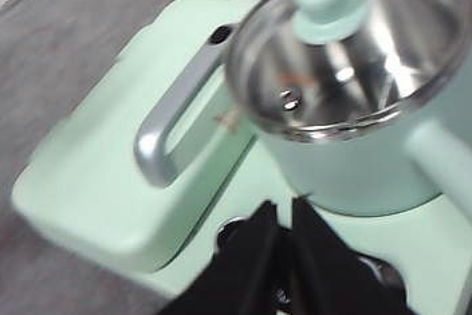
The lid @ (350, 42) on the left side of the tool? Nope.
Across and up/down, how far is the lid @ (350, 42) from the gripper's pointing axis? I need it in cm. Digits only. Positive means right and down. 4.0, 3.9
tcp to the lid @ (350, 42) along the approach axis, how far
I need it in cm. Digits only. 23.4
